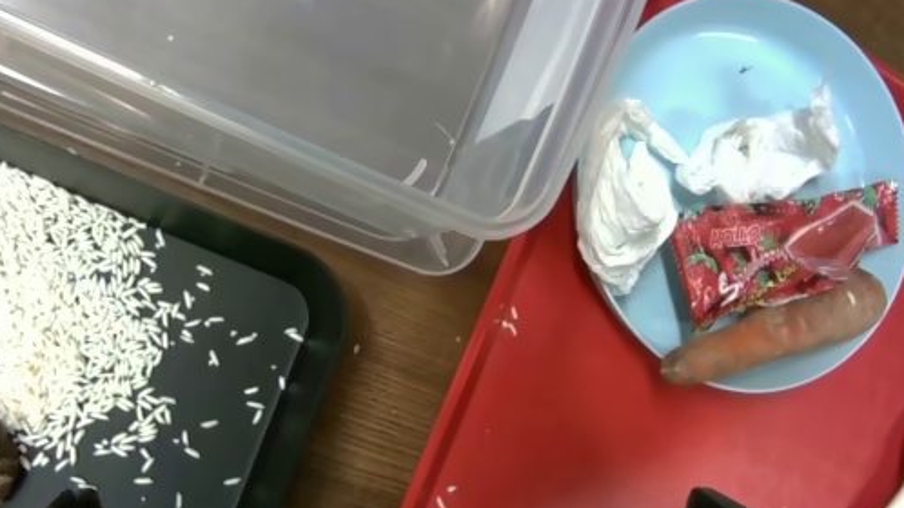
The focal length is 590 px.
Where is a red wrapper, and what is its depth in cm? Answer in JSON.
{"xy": [779, 247], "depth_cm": 26.2}
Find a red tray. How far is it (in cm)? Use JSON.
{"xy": [579, 492], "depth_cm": 27.1}
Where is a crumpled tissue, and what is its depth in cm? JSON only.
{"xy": [625, 166], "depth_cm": 23.8}
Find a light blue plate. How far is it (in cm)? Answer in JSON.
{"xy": [714, 60], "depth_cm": 28.4}
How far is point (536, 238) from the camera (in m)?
0.266
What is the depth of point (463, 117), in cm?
25.6
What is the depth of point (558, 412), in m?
0.268
